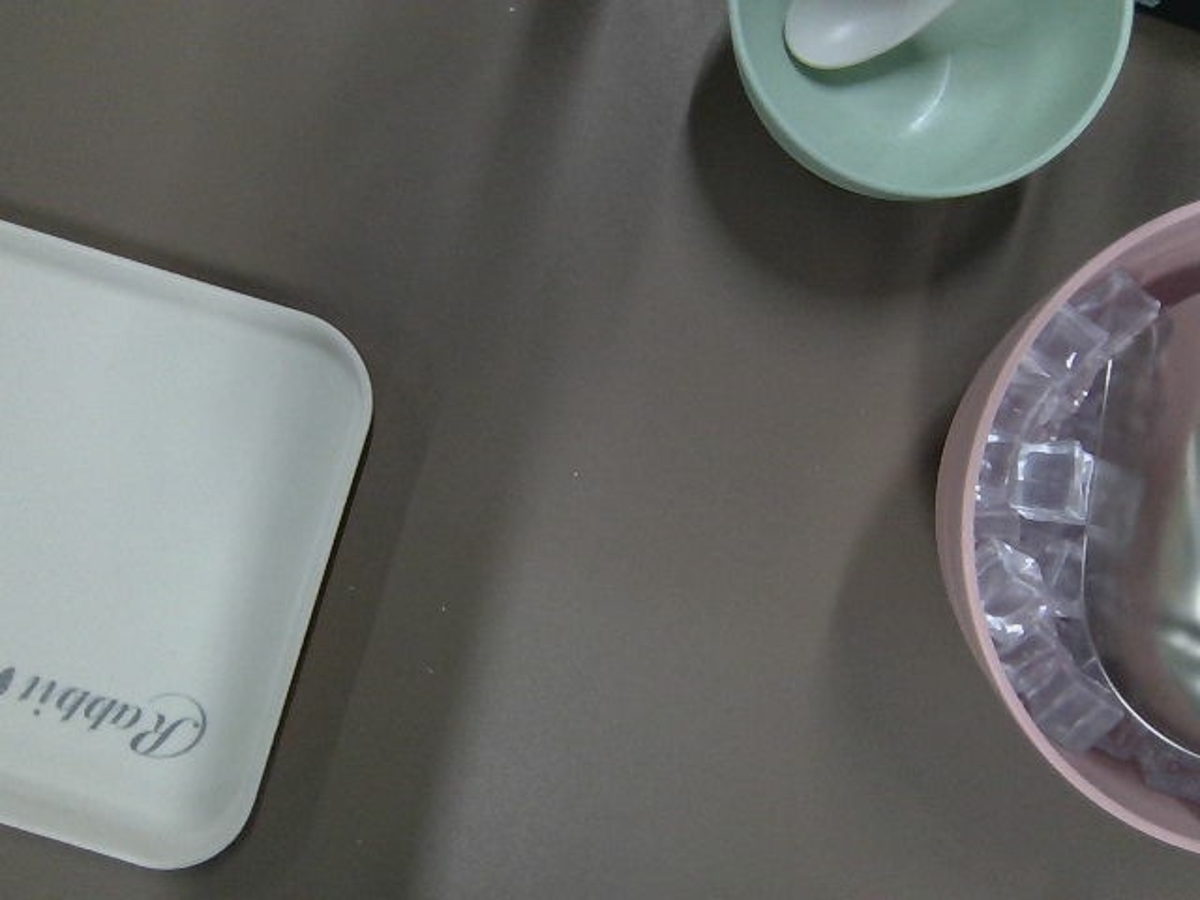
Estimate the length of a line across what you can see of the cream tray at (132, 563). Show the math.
Physical size ≈ 22.7 cm
Opposite edges: (31, 831), (198, 283)
Size in the image = sqrt((198 - 31)^2 + (831 - 283)^2) = 573 px
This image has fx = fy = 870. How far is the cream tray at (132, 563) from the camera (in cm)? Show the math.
Distance = focal length * physical size / size in the image = 870 * 22.7 / 573 = 34.5 cm
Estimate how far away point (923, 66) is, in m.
0.334
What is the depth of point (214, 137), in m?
0.342
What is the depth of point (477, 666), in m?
0.347
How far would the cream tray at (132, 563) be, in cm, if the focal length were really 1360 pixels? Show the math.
Distance = focal length * physical size / size in the image = 1360 * 22.7 / 573 = 53.9 cm
